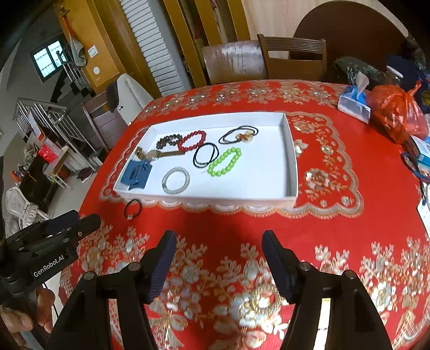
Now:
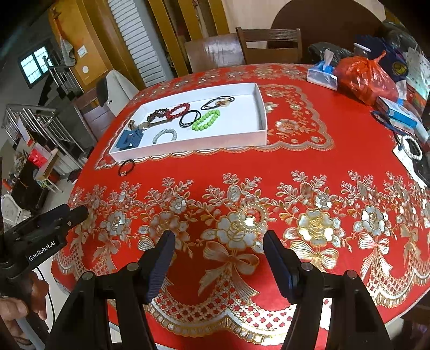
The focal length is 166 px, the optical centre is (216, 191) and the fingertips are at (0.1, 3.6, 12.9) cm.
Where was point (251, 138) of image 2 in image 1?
[277, 204]
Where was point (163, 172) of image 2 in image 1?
[174, 228]
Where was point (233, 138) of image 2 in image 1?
[257, 201]
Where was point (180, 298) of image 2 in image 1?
out of view
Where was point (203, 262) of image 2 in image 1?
[214, 333]
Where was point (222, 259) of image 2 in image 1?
[232, 333]
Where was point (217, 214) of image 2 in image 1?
[231, 291]
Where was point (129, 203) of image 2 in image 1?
[137, 257]
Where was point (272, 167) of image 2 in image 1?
[296, 241]
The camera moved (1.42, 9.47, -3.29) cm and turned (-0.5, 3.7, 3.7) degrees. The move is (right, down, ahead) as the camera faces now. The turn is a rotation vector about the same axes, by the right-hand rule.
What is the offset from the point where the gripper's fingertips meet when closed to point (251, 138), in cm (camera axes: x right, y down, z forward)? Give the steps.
In image 1: (277, 204)
Lens distortion: small
With the camera's turn undone = (277, 204) rotated by (0.5, -3.7, -3.7) degrees = (266, 199)
Disparity in y = 199 - 138 = 61 px
Pixels from centre = 199 - 191 = 8 px
Depth = (focal length × move down - pixels from centre × move ahead) / disparity = (166 × 9.47 - 8 × (-3.29)) / 61 = (1572.02 - (-26.32)) / 61 = 1598.34 / 61 = 26.2 cm
Right of the camera ≈ 5.8 cm
Down from the camera ≈ -8.7 cm
From the fingertips = (right, down, depth) - fingertips = (5.8, -8.7, 26.2) - (0.1, 3.6, 12.9) = (5.7, -12.3, 13.3) cm
Between the fingers? no
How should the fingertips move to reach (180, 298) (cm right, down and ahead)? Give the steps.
In image 1: out of view, so can't triangulate
Depth by eye ≈ 16.9 cm
Right of the camera ≈ -4.4 cm
Down from the camera ≈ 13.1 cm
From the fingertips = (right, down, depth) - fingertips = (-4.4, 13.1, 16.9) - (0.1, 3.6, 12.9) = (-4.5, 9.5, 4.0) cm
Between the fingers? no
